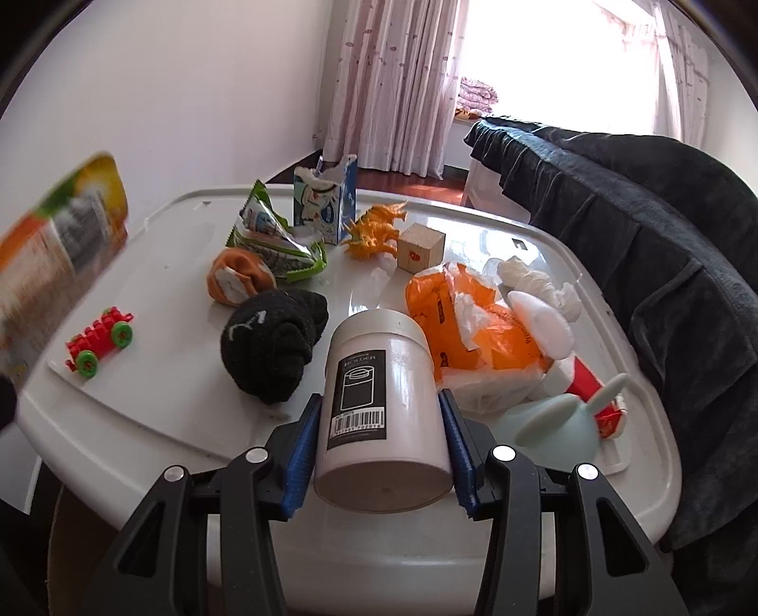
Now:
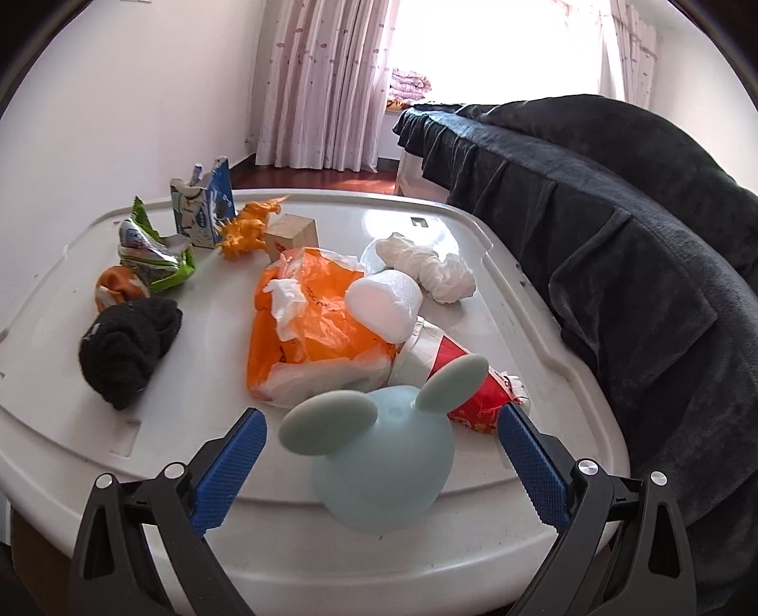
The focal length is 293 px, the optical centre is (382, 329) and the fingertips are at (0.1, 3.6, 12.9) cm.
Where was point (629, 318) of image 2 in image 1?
[692, 354]
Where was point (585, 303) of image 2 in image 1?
[658, 337]
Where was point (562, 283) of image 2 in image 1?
[643, 317]
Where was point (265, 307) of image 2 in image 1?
[423, 314]
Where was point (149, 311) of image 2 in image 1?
[305, 303]
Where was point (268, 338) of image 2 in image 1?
[432, 343]
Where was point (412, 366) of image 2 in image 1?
[557, 379]
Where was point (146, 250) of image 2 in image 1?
[279, 238]
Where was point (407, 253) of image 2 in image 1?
[528, 277]
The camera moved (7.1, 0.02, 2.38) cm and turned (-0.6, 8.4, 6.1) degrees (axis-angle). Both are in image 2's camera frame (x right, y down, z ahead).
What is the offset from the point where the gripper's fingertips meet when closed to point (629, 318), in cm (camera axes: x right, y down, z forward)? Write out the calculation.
Same point in image 1: (692, 354)
Lens distortion: too large to triangulate
Depth by eye ≈ 17.1 cm
Right of the camera ≈ 19.8 cm
Down from the camera ≈ -0.9 cm
From the fingertips = (right, down, depth) - fingertips = (19.8, -0.9, 17.1) - (0.1, 3.6, 12.9) = (19.7, -4.5, 4.2) cm
Between the fingers? no
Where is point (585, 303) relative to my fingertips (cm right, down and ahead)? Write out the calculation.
Same point in image 1: (658, 337)
Lens distortion: too large to triangulate
Depth by eye ≈ 20.9 cm
Right of the camera ≈ 17.7 cm
Down from the camera ≈ -2.3 cm
From the fingertips = (right, down, depth) - fingertips = (17.7, -2.3, 20.9) - (0.1, 3.6, 12.9) = (17.6, -5.9, 8.0) cm
Between the fingers? no
